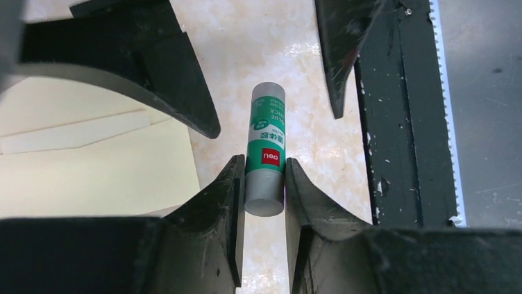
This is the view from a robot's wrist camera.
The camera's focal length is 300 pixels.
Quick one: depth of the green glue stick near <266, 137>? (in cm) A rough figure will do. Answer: The depth is 14 centimeters.
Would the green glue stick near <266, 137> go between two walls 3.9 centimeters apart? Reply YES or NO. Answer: YES.
